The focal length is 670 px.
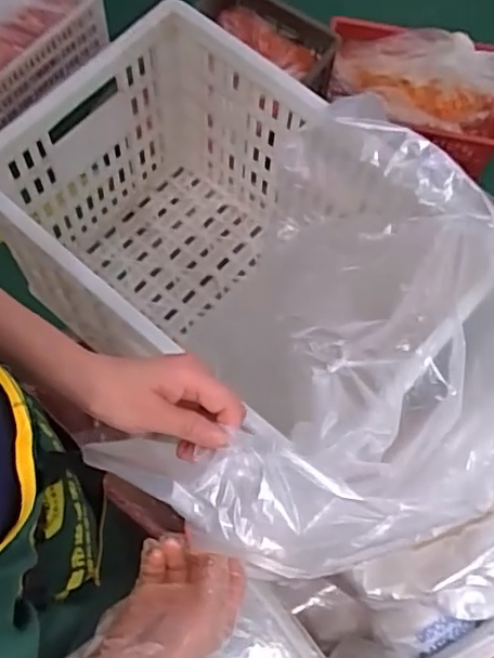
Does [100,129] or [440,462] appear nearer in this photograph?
[440,462]

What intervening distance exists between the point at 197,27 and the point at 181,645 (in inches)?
24.08

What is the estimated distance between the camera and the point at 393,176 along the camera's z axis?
2.225 feet

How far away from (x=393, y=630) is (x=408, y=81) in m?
1.28

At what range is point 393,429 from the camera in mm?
518

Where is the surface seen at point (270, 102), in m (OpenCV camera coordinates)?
(0.025, -0.243, 0.734)

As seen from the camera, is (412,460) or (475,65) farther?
(475,65)

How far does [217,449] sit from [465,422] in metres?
0.22

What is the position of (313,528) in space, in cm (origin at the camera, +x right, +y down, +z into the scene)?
(4.4, 13.2, 43.4)

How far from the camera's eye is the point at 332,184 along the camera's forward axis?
2.470 feet

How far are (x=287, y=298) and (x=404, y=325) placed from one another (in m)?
0.13

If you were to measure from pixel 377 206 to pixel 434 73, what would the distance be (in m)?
1.01

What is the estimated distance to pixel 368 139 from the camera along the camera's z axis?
687 mm

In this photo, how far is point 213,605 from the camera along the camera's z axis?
477 millimetres

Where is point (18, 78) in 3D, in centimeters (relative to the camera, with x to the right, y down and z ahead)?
(-54.7, -59.9, 161.6)

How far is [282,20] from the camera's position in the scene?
1413 mm

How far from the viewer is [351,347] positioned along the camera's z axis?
1.903 ft

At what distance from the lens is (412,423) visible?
1.864ft

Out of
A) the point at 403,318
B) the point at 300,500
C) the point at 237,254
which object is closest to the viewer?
the point at 300,500

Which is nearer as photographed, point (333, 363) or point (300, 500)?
point (300, 500)

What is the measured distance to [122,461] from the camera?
49.6cm

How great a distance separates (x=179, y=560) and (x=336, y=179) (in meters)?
0.44

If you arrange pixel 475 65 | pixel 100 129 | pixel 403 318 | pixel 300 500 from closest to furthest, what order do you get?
1. pixel 300 500
2. pixel 403 318
3. pixel 100 129
4. pixel 475 65
